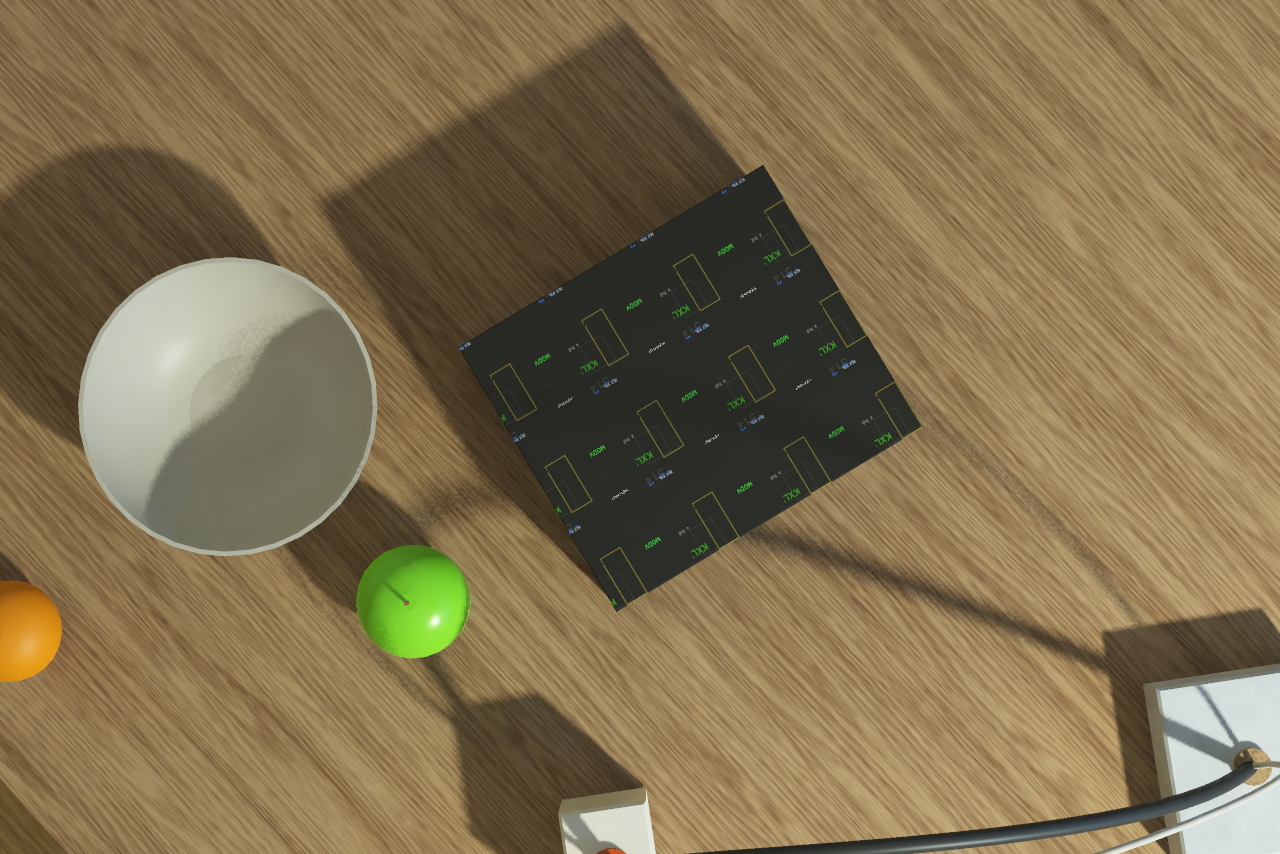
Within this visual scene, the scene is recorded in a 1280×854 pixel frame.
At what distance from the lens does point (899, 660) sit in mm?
1403

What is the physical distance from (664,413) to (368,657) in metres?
0.271

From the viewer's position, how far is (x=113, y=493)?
1.341 meters

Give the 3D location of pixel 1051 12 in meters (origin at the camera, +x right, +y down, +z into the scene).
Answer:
(0.282, -0.284, 1.424)

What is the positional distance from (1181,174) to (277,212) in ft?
2.027

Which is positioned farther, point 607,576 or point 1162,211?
point 1162,211

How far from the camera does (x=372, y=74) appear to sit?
1423 millimetres

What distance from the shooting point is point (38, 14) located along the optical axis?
56.09 inches

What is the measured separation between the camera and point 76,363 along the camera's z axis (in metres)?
1.413

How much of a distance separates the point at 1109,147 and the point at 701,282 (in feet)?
1.028

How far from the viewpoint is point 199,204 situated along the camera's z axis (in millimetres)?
1418

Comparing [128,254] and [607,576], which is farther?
[128,254]

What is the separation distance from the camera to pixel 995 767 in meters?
1.400

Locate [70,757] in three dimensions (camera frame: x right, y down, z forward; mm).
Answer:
(-384, 223, 1401)

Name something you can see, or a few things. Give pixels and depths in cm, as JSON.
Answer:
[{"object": "box", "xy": [690, 387], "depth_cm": 132.2}]

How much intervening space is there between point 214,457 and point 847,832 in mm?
497

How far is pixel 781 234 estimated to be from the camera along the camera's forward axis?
132.6 centimetres
